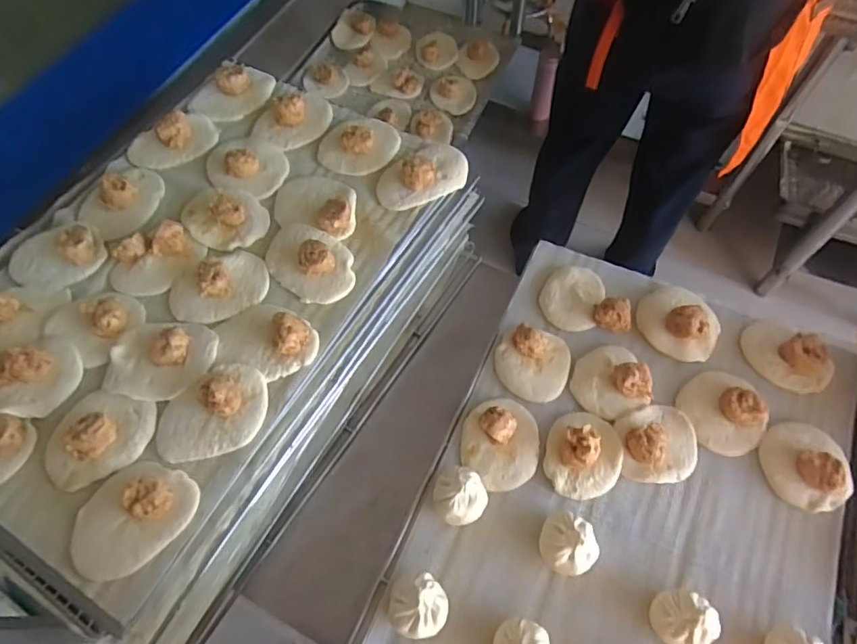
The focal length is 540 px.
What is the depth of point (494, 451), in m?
0.552
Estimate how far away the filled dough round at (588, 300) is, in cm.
65.4
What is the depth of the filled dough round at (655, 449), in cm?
57.0
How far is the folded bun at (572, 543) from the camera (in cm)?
51.8
